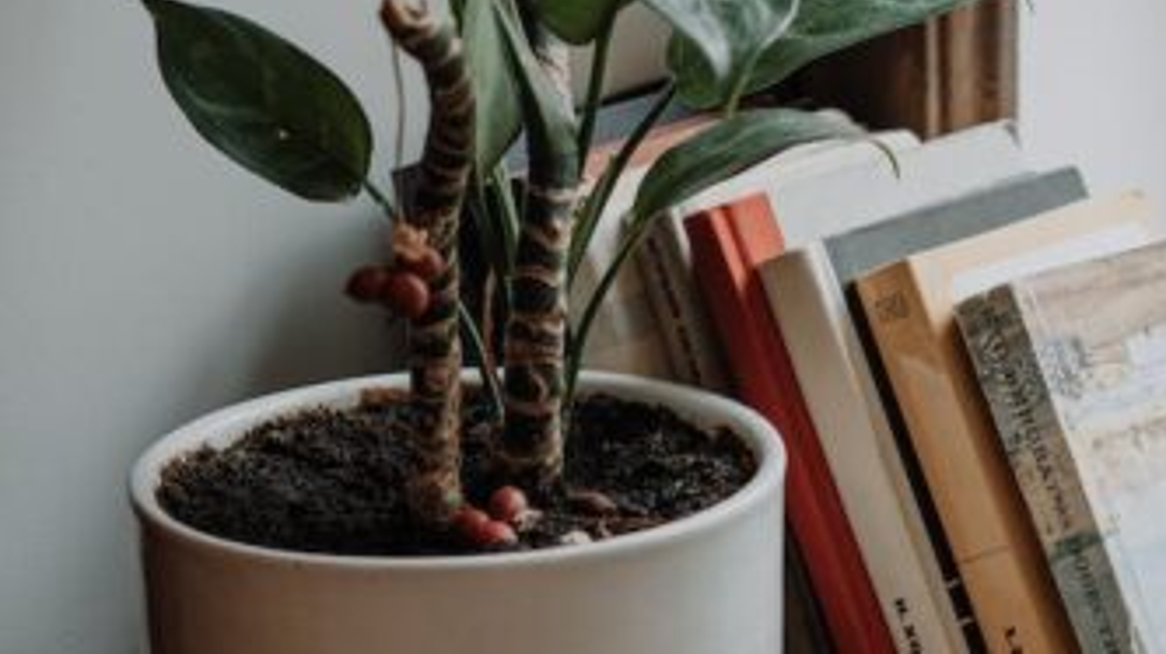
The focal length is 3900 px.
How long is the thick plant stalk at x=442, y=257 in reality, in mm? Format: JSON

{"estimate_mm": 145}

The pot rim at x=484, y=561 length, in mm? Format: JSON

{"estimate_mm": 197}

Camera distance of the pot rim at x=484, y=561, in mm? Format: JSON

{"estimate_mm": 1088}

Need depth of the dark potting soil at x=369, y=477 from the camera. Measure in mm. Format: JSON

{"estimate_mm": 1157}

